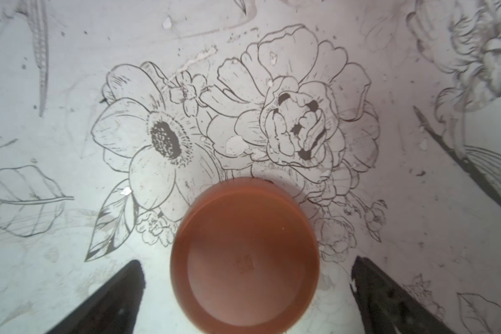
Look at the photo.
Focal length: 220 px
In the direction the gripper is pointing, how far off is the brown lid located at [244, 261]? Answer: Approximately 1.8cm
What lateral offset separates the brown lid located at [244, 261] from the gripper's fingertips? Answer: Left 0.3cm
